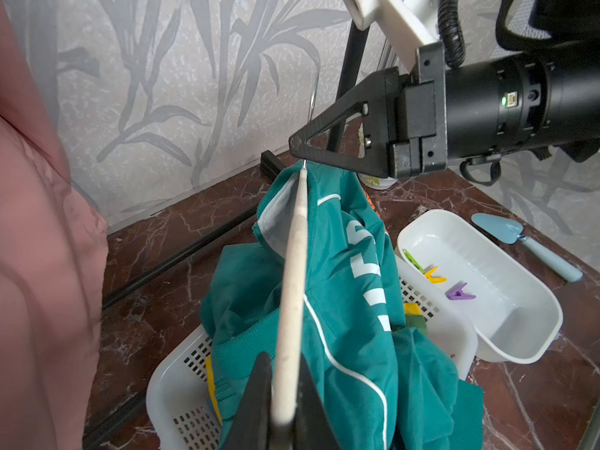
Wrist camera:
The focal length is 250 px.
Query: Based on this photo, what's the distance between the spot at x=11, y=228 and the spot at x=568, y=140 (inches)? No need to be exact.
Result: Approx. 17 in
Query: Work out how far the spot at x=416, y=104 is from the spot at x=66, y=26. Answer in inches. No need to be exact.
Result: Approx. 17 in
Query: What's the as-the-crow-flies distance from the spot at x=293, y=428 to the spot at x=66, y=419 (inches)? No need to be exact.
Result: Approx. 11 in
